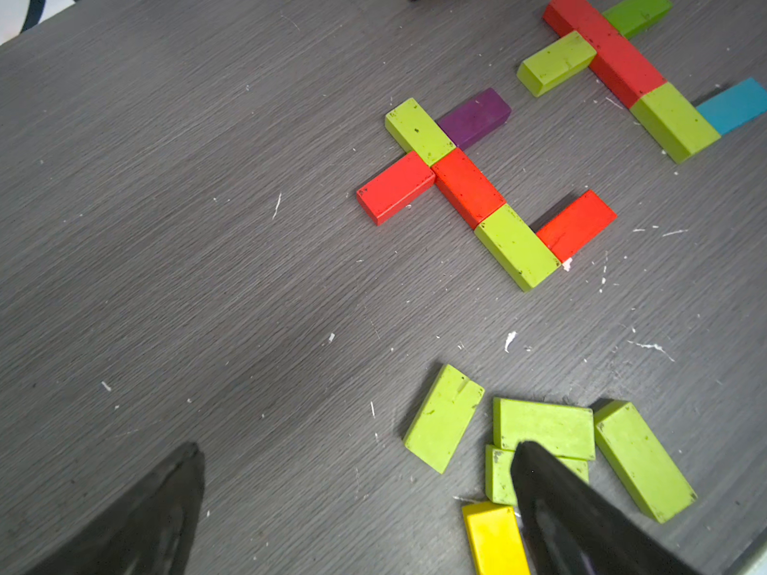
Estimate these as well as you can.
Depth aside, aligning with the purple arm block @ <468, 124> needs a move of 96 mm to the right and 74 mm up.
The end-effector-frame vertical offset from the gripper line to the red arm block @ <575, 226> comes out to 10 mm up.
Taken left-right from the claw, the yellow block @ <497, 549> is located 88 mm to the right.
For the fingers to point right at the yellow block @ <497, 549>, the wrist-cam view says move down.
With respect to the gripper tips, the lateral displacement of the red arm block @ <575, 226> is 168 mm to the right.
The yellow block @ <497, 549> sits 197 mm from the camera.
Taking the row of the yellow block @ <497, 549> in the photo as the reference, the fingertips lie above it.
